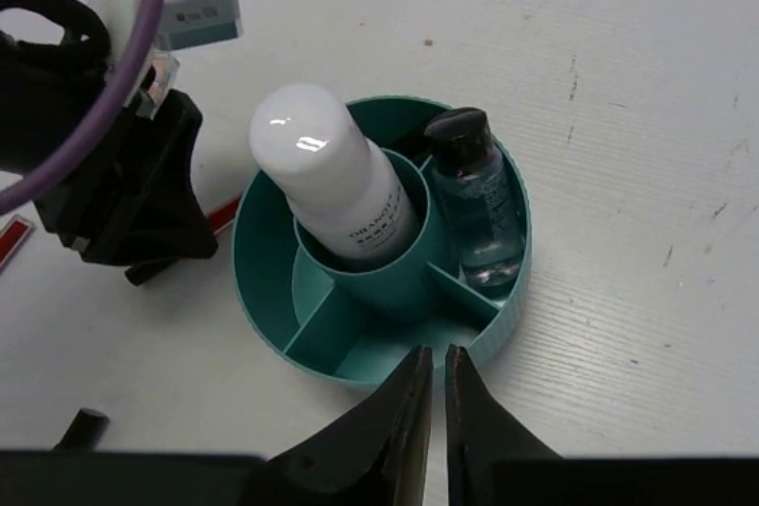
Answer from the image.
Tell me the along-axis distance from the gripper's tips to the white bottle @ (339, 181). Around 2.9 inches forward.
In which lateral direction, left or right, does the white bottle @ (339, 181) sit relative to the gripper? Pretty sure it's left.
